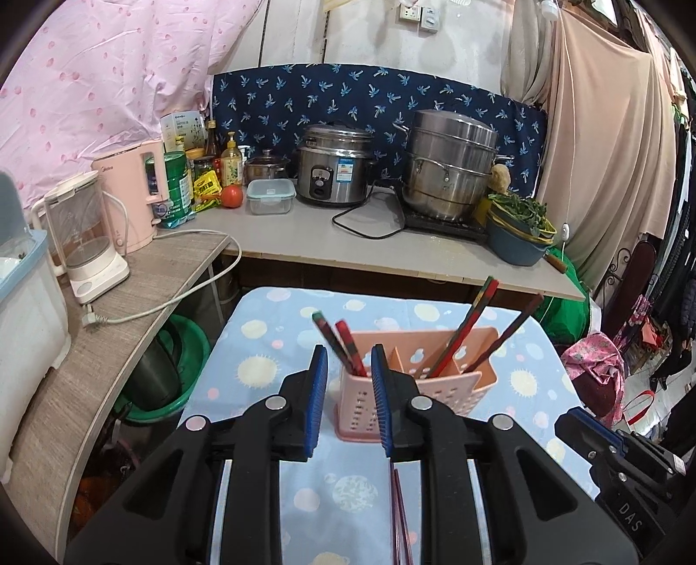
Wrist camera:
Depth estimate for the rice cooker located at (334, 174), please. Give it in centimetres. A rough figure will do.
It's 76cm away.
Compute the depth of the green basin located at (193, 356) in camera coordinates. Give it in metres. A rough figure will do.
Estimated at 0.61m.
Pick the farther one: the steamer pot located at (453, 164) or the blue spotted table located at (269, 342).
Farther: the steamer pot
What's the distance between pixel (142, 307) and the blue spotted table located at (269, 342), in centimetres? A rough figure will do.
Roughly 24cm.
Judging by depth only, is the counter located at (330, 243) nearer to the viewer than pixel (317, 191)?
yes
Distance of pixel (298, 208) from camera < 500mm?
no
